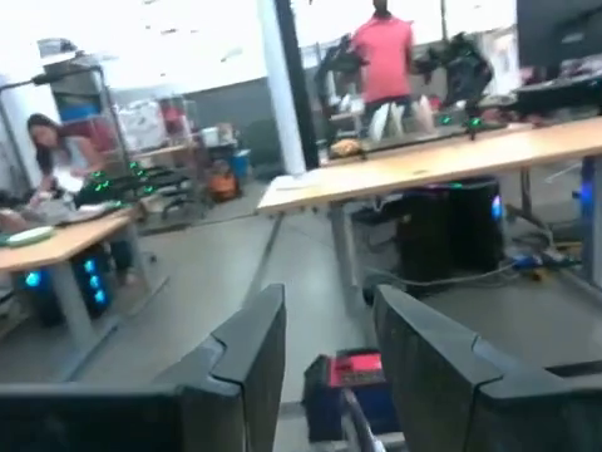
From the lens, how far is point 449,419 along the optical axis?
6.6cm

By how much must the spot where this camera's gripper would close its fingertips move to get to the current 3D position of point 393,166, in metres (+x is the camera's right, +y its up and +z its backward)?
(0.420, 0.297, -1.794)

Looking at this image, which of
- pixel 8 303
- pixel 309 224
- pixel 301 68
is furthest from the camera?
pixel 309 224

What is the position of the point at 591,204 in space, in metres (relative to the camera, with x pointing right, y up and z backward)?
(1.376, 0.104, -1.932)

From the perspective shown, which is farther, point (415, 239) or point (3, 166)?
point (3, 166)

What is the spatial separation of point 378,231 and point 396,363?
2119 millimetres

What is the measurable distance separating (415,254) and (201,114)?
13.243 feet

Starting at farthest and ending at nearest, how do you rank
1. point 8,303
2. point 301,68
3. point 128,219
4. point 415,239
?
1. point 8,303
2. point 128,219
3. point 415,239
4. point 301,68

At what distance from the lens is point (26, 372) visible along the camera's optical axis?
230.8 cm

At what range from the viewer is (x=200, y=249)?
4.123 m

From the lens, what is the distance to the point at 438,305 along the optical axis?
215.8cm

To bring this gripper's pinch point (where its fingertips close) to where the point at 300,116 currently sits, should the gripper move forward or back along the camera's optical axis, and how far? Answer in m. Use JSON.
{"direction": "forward", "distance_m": 1.731}

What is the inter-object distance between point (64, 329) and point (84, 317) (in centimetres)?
45.7

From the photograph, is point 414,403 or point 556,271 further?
point 556,271

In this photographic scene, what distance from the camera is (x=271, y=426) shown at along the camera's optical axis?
0.083m

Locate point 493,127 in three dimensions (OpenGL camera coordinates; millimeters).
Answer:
(1112, 568, -2361)

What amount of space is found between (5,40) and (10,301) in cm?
272.5

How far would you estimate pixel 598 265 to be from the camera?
6.518 feet

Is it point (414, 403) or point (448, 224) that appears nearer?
point (414, 403)

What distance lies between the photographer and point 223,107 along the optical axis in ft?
17.448

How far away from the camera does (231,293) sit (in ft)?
9.533

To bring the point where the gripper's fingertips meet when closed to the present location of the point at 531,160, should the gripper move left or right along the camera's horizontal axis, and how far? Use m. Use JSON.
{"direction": "right", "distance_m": 0.855}

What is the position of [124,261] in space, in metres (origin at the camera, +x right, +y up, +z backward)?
(-1.427, -0.290, -3.257)

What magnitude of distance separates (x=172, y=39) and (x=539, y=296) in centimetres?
463.2

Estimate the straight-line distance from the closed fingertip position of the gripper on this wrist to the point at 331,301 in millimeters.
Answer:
2384

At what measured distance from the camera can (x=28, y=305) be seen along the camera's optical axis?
304.8 centimetres

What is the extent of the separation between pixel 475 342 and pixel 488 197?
247.2 centimetres
